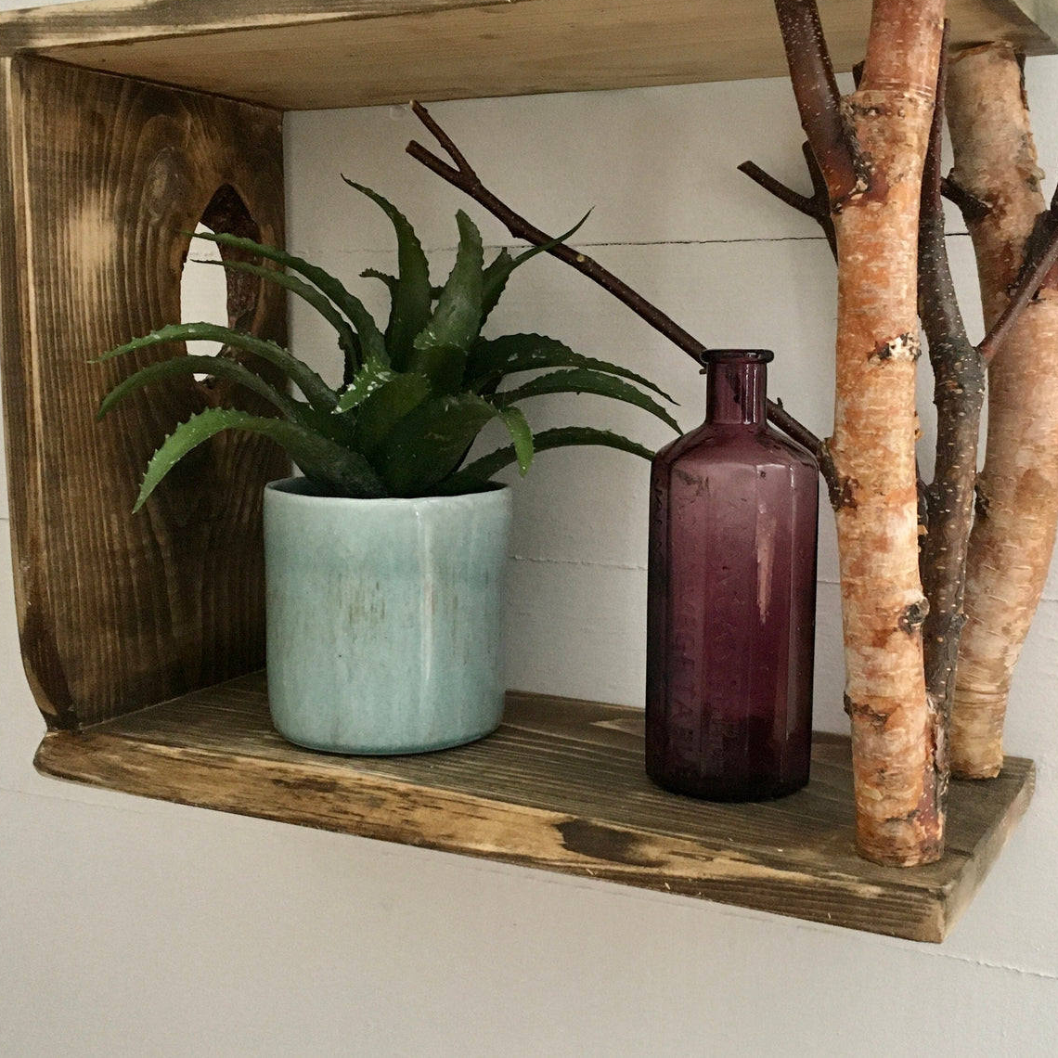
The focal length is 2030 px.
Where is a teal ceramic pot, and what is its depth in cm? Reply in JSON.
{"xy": [382, 618], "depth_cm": 76.1}
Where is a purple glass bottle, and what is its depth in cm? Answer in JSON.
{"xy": [731, 597], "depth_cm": 72.4}
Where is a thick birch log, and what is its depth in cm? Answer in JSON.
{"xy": [878, 390], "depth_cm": 64.9}
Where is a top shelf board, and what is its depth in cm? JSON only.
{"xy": [548, 14], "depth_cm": 69.2}
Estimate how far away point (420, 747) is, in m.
0.767
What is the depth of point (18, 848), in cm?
101.9
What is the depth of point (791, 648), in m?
0.727
